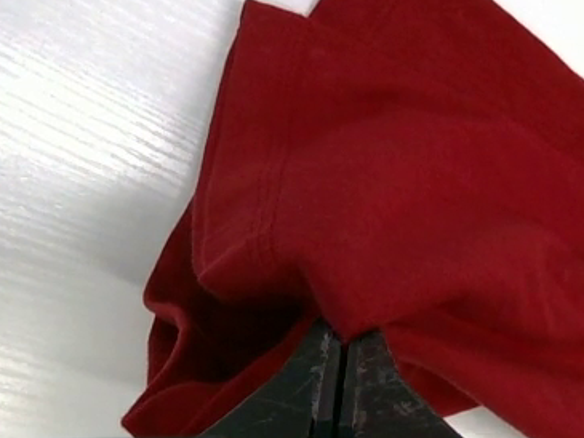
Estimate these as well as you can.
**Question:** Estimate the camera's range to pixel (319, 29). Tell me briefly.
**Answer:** About 242 millimetres.

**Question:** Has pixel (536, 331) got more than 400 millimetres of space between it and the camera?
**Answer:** no

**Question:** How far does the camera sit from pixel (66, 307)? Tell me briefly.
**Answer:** Maybe 232 millimetres.

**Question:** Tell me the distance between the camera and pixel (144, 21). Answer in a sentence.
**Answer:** Pixel (144, 21) sits about 237 millimetres away.

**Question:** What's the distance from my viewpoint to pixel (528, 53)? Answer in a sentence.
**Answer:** That's 264 millimetres.

